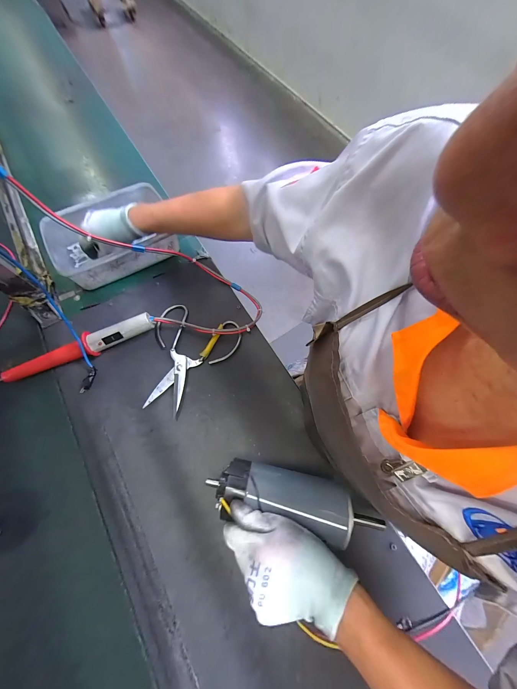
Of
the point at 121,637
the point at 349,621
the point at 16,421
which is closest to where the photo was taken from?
the point at 349,621

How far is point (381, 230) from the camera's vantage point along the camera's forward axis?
0.20 meters

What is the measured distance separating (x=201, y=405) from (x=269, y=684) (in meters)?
0.34

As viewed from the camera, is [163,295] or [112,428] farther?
[163,295]

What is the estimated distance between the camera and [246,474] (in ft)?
1.05

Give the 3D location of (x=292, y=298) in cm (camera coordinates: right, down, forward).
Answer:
(20.8, -28.0, 150.7)

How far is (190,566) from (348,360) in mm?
350

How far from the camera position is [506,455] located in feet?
0.45

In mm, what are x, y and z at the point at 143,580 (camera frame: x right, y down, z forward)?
(-152, 314, 329)

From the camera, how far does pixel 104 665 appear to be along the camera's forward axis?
304 mm

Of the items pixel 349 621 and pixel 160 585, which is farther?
pixel 160 585

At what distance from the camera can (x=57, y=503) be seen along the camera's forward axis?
1.196 feet

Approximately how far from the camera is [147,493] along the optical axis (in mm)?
366

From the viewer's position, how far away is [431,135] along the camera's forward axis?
6.36 inches

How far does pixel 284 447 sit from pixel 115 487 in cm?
26.1

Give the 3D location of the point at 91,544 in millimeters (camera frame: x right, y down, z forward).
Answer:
(-230, 276, 343)

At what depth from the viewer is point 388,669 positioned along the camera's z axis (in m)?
0.21

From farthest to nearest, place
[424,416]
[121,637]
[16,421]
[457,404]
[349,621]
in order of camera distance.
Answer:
[16,421]
[121,637]
[349,621]
[424,416]
[457,404]

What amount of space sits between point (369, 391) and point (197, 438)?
11.02 inches

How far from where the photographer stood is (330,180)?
0.773 feet

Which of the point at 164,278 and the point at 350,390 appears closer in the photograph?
the point at 350,390

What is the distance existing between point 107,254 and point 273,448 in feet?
1.47

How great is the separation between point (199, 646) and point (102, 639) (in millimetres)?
122
